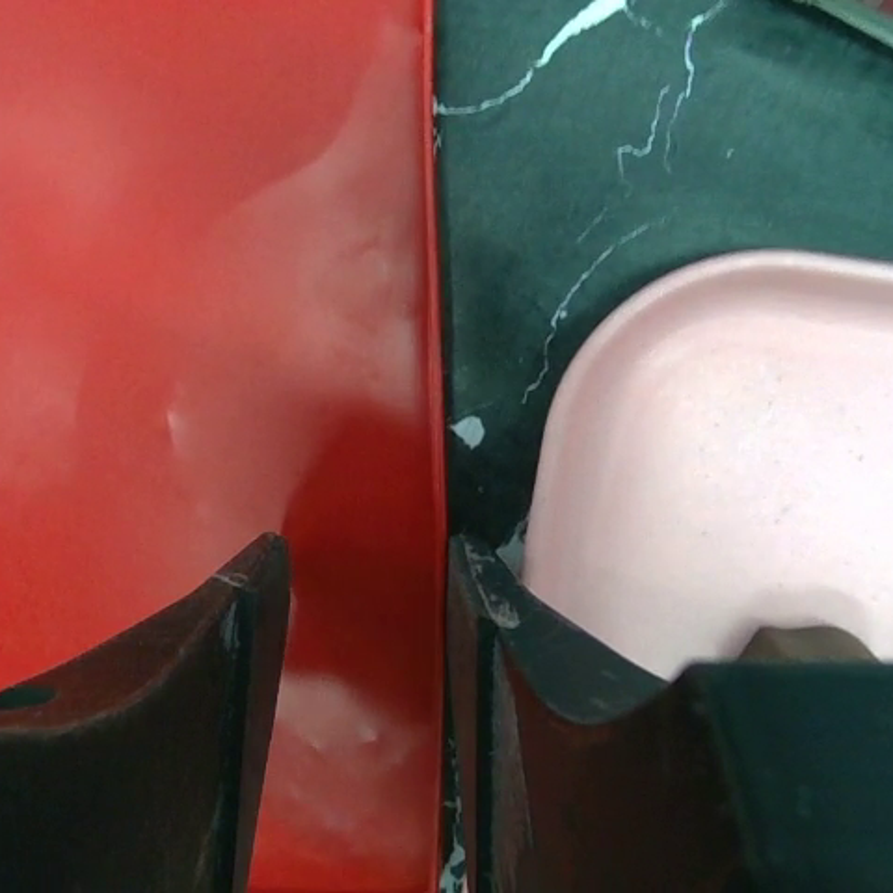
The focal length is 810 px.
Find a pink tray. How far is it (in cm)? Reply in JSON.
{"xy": [866, 447], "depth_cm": 13.6}
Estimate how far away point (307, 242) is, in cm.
14.7
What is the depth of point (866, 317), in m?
0.131
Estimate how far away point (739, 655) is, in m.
0.145
